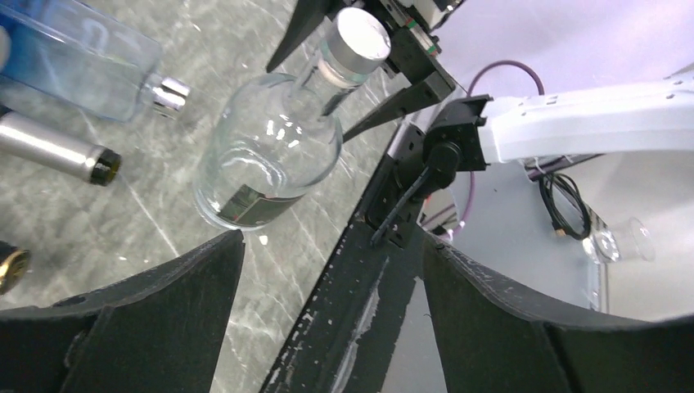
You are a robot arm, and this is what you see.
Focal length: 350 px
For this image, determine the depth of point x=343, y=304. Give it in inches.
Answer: 15.3 in, roughly.
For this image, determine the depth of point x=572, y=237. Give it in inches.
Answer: 27.6 in, roughly.
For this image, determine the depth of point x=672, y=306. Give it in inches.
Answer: 49.8 in, roughly.
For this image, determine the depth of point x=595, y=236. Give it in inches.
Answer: 28.5 in, roughly.
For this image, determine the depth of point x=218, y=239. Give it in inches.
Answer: 5.0 in, roughly.
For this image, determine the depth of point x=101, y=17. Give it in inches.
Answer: 11.0 in, roughly.
